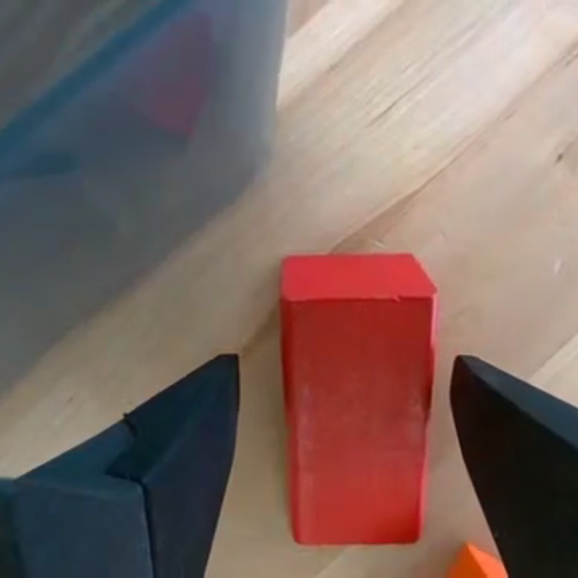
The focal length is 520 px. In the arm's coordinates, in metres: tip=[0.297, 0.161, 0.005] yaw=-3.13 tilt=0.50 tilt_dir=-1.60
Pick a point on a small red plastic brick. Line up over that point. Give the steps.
Small red plastic brick: at (357, 394)
Where the gripper would land: (342, 384)
Error right in the image: about 0.002 m
Error up in the image: about -0.002 m
Image right, in the arm's axes = (cos(yaw), sin(yaw)) = (cos(-3.13), sin(-3.13)) = (-1.000, -0.012)
Image up, in the arm's axes = (-sin(yaw), cos(yaw)) = (0.012, -1.000)
Move = error right * image right + error up * image up = 0.002 * (-1.000, -0.012) + (-0.002) * (0.012, -1.000) = (-0.002, 0.002) m
New position = tip + move = (0.297, 0.161) + (-0.002, 0.002) = (0.295, 0.163) m
Length of the move = sqrt((-0.002)^2 + 0.002^2) = 0.003 m
Lined up before the move (within 0.02 m)? 0.003 < 0.02, so yes
